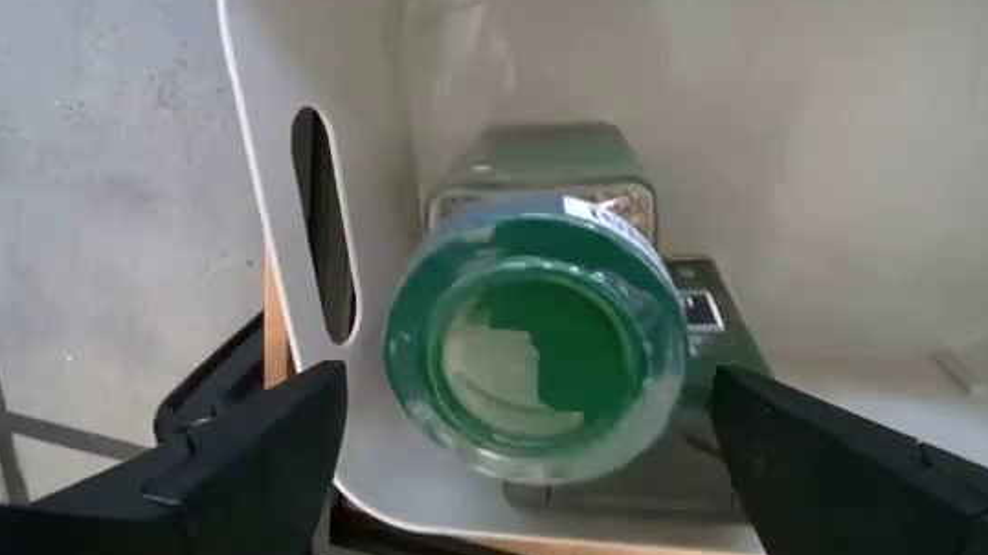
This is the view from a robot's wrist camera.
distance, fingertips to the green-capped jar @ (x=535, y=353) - 1.0 inches
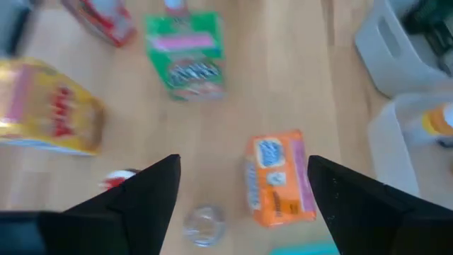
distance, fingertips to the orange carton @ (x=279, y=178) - 2.9 inches
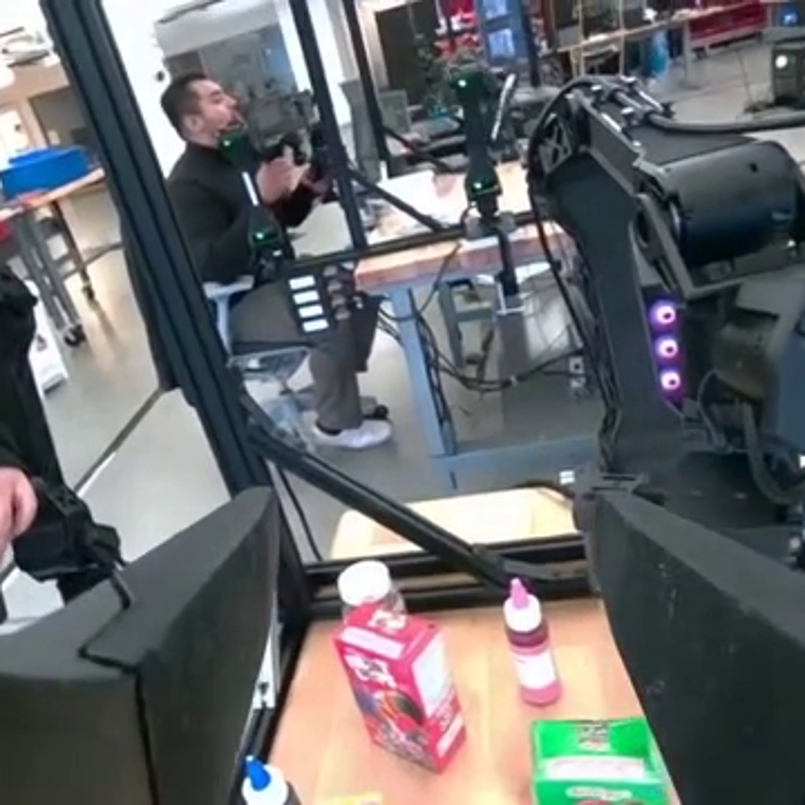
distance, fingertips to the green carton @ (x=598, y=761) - 14.7 inches
